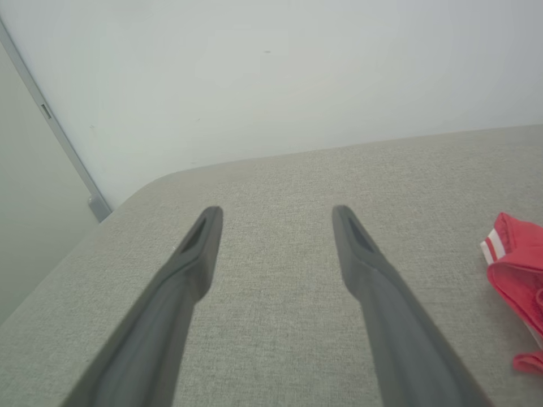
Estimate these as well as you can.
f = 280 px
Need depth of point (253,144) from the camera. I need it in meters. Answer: Depth: 0.715 meters.
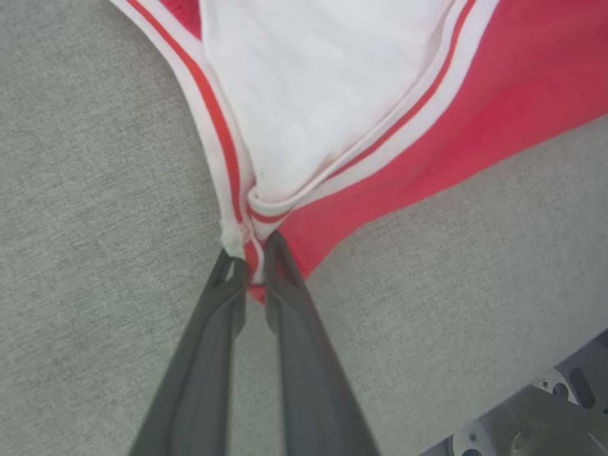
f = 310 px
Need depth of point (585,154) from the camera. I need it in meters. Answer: Depth: 0.188 meters.
